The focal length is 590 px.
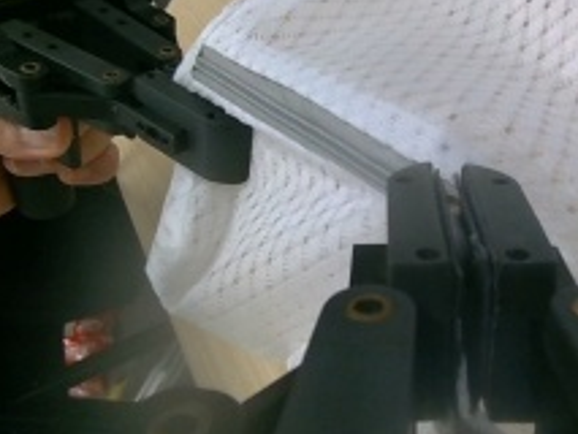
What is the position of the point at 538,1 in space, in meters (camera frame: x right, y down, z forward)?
(0.074, -0.065, 0.163)

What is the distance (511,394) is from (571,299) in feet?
0.06

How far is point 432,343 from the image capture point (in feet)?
0.25

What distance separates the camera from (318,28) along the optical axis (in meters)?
0.16

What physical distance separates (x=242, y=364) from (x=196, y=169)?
105mm

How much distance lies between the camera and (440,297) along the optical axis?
0.243 feet

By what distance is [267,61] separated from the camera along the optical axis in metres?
0.15

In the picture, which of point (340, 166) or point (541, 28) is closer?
point (340, 166)

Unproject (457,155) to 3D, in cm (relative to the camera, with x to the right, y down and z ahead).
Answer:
(3.5, -1.3, 11.8)

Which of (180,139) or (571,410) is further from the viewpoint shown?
(180,139)

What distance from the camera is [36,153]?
7.57 inches

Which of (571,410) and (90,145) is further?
(90,145)

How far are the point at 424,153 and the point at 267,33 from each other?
62mm

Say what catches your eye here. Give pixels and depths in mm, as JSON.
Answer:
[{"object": "zipper", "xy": [297, 120], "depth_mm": 138}]

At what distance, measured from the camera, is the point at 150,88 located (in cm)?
16.1

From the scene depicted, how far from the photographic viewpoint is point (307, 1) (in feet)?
0.54

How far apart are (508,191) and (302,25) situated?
0.304ft

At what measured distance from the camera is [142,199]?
1.197 ft
